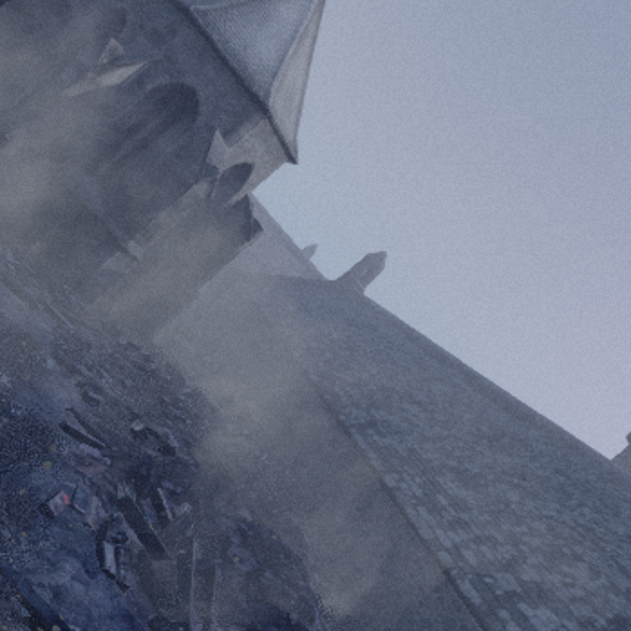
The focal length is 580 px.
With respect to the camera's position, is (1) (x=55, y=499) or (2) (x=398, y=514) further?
(2) (x=398, y=514)

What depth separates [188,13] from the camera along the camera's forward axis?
15929 millimetres

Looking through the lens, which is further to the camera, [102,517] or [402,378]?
[402,378]

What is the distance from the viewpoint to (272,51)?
17.5 meters

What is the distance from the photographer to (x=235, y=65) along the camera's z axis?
54.1ft

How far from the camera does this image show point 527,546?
1394cm

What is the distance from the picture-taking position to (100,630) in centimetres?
727

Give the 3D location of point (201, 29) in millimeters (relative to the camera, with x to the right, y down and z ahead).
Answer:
(-2692, -7152, 16072)

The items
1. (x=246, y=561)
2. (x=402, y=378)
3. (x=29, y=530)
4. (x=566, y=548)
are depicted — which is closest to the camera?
(x=29, y=530)

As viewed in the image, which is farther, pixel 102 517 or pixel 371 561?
pixel 371 561

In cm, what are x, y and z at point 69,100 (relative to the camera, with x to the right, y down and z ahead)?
(-561, -498, 1534)

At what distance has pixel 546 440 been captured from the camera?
21.3 metres

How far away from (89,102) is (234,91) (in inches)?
140

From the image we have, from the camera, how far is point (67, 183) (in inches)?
641

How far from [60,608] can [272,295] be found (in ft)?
113

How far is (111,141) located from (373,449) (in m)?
11.7

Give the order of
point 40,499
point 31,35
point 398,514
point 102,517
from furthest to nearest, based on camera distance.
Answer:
point 31,35, point 398,514, point 102,517, point 40,499

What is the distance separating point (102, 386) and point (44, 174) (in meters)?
6.11

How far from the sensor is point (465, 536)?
1430 cm

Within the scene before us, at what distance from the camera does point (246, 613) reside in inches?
367

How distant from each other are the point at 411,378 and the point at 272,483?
10863 millimetres

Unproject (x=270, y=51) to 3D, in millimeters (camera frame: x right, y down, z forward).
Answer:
(-1076, -7331, 17442)

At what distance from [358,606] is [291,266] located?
48.7 meters
